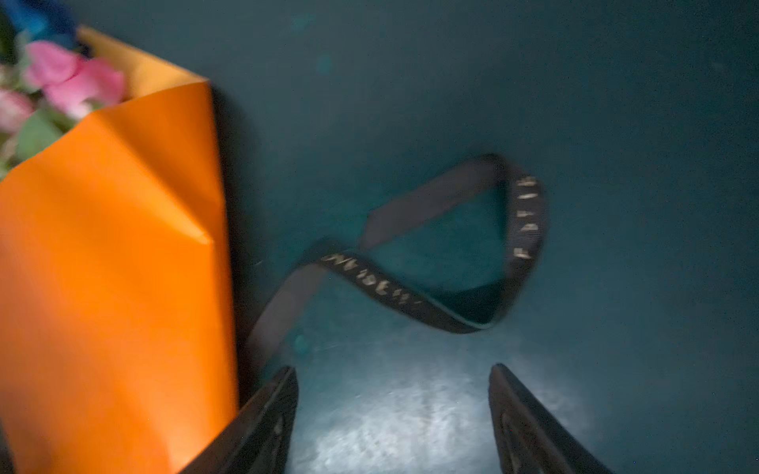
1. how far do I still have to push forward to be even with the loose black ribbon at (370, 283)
3.9 inches.
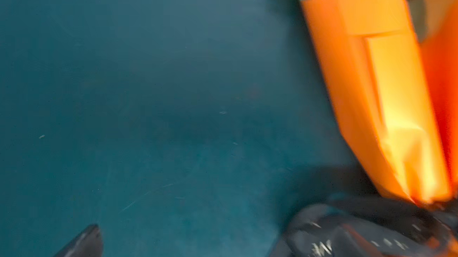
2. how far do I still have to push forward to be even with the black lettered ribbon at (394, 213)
3.6 inches.
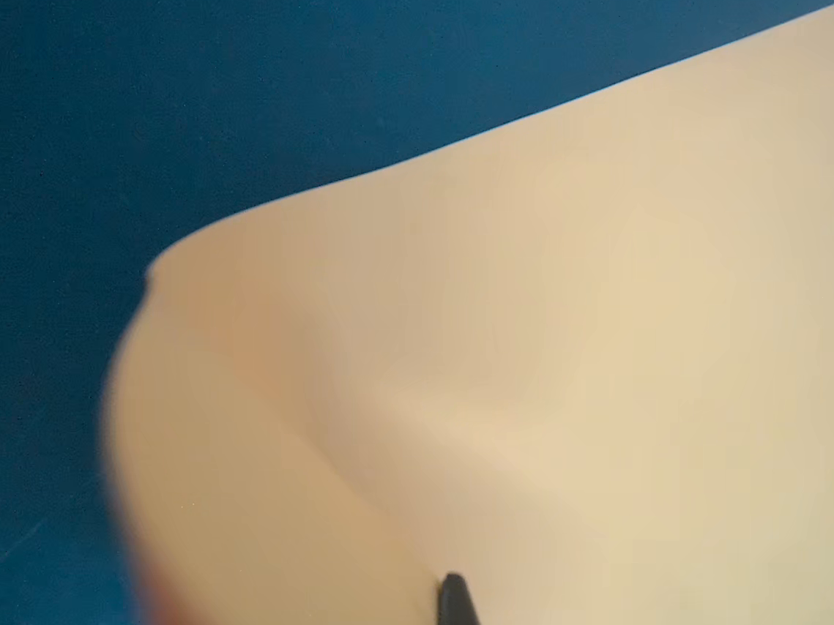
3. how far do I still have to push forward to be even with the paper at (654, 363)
3.3 inches.
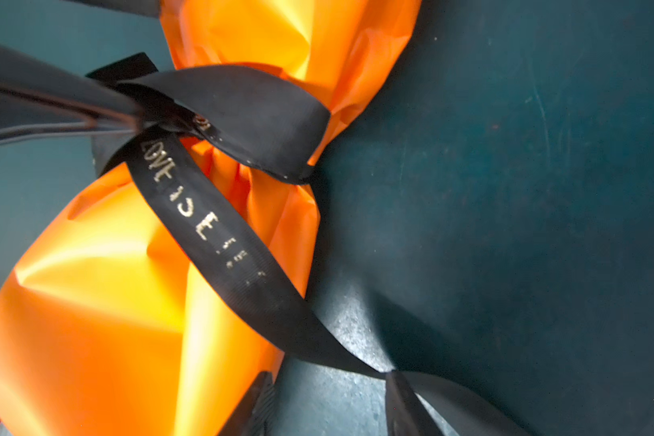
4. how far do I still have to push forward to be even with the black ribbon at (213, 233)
1.1 inches.
